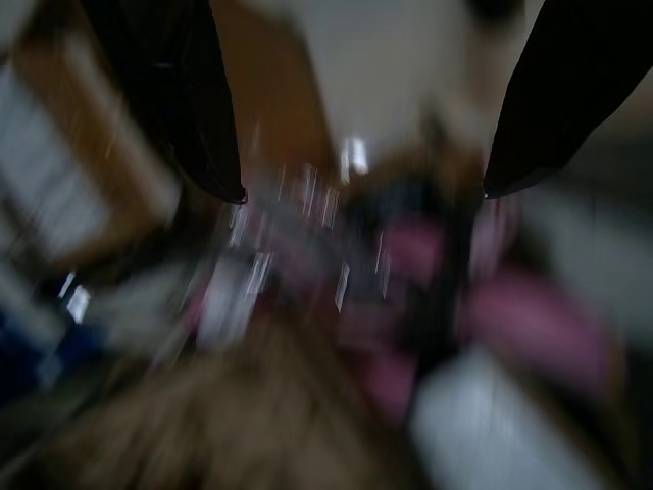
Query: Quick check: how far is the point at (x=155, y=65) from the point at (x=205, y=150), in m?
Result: 0.021 m.
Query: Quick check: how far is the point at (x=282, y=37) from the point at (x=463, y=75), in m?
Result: 0.404 m.
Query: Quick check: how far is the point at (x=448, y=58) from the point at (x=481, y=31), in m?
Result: 0.084 m.
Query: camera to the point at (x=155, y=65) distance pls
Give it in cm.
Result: 6.5 cm.
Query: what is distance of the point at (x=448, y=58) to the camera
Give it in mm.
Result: 915 mm.
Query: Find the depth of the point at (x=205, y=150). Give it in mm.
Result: 83 mm.
